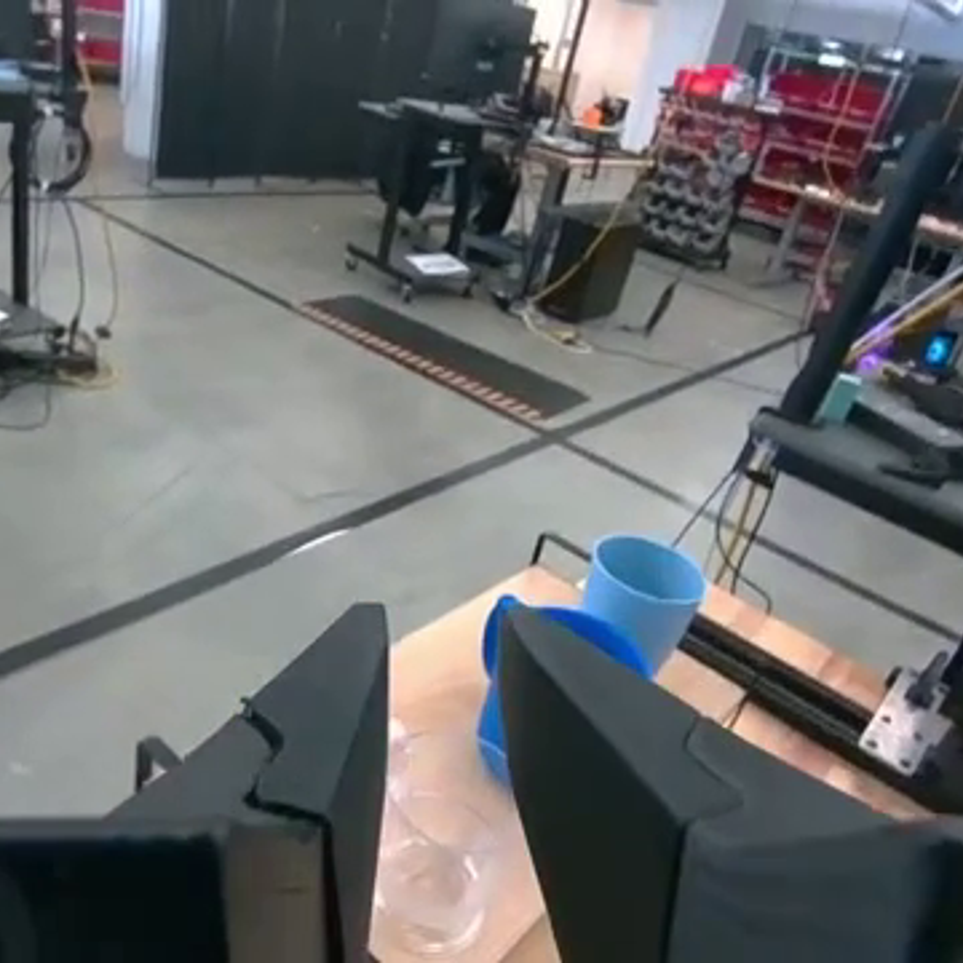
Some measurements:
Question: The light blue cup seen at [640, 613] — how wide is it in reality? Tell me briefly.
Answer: Roughly 8.3 cm.

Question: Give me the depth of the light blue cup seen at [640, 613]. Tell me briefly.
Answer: 55.7 cm.

